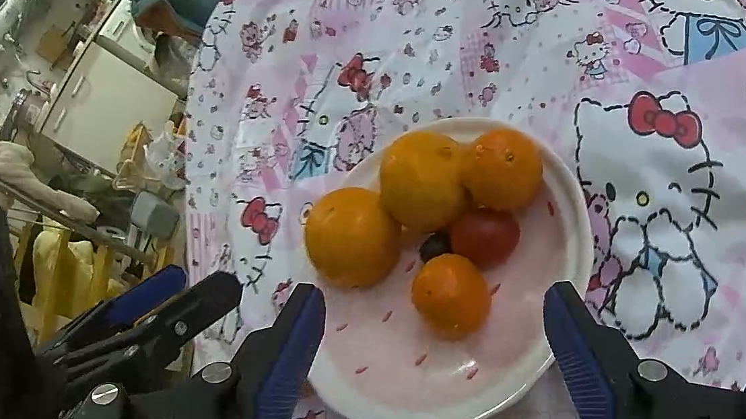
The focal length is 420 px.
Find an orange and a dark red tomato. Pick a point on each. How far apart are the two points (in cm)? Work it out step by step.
Orange: pixel (351, 239), depth ≈ 24.1 cm
Dark red tomato: pixel (485, 236), depth ≈ 22.3 cm
Offset across the image ≈ 7.7 cm
Depth offset = 24.1 - 22.3 = 1.8 cm
Total distance = sqrt(offset across the image^2 + depth offset^2) = sqrt(7.7^2 + 1.8^2) = 7.9 cm
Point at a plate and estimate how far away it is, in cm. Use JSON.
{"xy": [381, 370], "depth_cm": 23.1}
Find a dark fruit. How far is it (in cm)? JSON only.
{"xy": [437, 242], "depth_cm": 24.0}
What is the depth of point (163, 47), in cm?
70.5
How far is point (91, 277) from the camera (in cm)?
126.7
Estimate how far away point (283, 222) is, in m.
0.34
